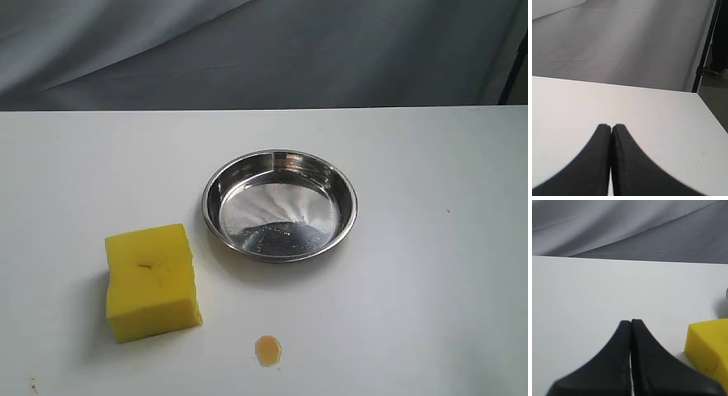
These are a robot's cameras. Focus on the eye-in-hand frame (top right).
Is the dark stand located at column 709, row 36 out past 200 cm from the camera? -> no
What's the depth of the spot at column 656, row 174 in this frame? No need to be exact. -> 7 cm
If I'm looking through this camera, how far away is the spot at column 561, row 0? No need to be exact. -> 102 cm
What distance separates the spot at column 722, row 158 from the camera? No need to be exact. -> 50 cm
